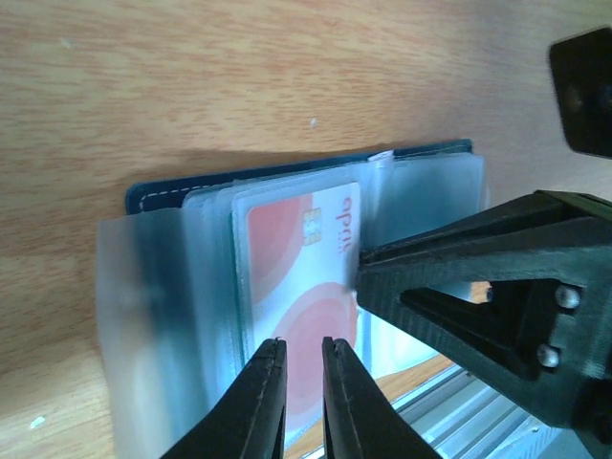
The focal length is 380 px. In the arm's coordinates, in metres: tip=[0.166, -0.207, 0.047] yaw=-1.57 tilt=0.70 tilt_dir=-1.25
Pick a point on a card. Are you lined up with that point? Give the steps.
Card: at (302, 253)
Where the gripper would land if it went straight down: (256, 321)
Offset right in the image ≈ 0.018 m
Offset up in the image ≈ 0.018 m
Image right, in the arm's axes = (cos(yaw), sin(yaw)) = (cos(-1.57), sin(-1.57)) = (0.001, -1.000)
Image up, in the arm's axes = (-sin(yaw), cos(yaw)) = (1.000, 0.001)
Move = offset right * image right + offset up * image up = 0.018 * (0.001, -1.000) + 0.018 * (1.000, 0.001) = (0.018, -0.018) m
New position = tip + move = (0.166, -0.207) + (0.018, -0.018) = (0.184, -0.225) m
Length of the move = sqrt(0.018^2 + (-0.018)^2) = 0.025 m
Lined up (within 0.02 m)? 0.025 >= 0.02, so no
